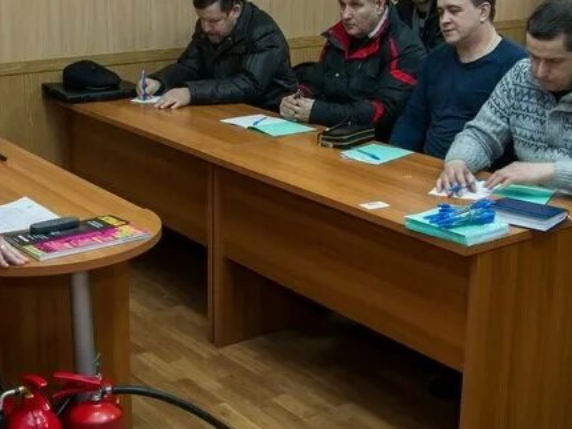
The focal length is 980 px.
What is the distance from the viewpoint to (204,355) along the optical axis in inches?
138

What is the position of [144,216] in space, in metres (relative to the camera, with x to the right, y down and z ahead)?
(-0.37, 0.00, 2.54)

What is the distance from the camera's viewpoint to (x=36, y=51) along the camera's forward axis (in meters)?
4.22

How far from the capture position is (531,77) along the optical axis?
3020 mm

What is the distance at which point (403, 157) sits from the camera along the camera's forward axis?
3220mm

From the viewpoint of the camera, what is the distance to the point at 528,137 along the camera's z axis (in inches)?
120

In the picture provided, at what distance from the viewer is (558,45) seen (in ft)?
9.09

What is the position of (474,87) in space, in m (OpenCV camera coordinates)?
(0.65, -0.44, 3.35)

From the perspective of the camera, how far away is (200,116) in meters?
3.91

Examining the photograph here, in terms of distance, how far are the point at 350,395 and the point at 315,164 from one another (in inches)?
29.9

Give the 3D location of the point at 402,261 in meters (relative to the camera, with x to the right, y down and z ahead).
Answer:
(0.32, 0.13, 2.72)

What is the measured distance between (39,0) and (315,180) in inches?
73.4

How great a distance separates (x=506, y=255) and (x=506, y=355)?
289 mm

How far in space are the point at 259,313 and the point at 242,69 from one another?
1.19 meters

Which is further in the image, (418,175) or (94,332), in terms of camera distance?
(418,175)

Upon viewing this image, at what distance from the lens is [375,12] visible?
149 inches

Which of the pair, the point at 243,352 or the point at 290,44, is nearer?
the point at 243,352

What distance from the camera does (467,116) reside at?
11.2 feet

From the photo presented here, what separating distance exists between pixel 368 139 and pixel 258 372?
0.89m

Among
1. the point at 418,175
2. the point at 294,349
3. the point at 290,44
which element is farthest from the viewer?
the point at 290,44

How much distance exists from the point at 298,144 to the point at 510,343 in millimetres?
1142

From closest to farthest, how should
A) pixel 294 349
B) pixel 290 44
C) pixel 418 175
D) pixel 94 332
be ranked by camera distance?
1. pixel 94 332
2. pixel 418 175
3. pixel 294 349
4. pixel 290 44

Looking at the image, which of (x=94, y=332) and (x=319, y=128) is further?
(x=319, y=128)
